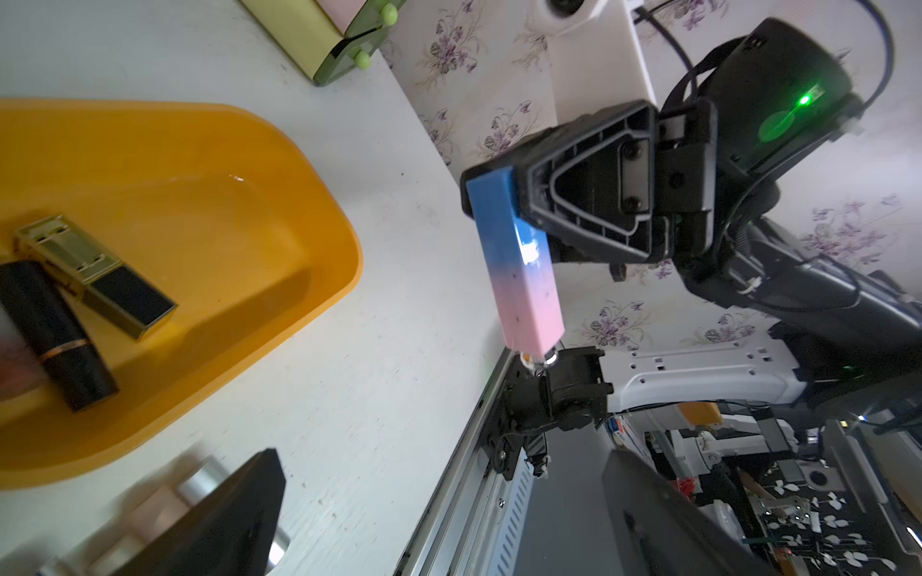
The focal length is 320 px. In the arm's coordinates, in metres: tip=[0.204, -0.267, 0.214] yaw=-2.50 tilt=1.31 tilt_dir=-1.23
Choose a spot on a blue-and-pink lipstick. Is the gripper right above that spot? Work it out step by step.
Blue-and-pink lipstick: at (519, 269)
Spot straight below the gripper: (209, 523)
Offset right in the image ≈ 0.004 m
Offset up in the image ≈ 0.058 m
Image right, in the arm's axes = (cos(yaw), sin(yaw)) = (cos(-2.50), sin(-2.50)) = (-0.801, -0.598)
Image up, in the arm's axes = (-sin(yaw), cos(yaw)) = (0.598, -0.801)
Move = offset right · image right + offset up · image up = 0.004 · (-0.801, -0.598) + 0.058 · (0.598, -0.801) = (0.031, -0.049) m
New position = tip + move = (0.204, -0.267) + (0.031, -0.049) = (0.235, -0.316) m
Length of the move = √(0.031² + (-0.049)²) = 0.058 m
Lined up (within 0.02 m)? 0.058 ≥ 0.02, so no
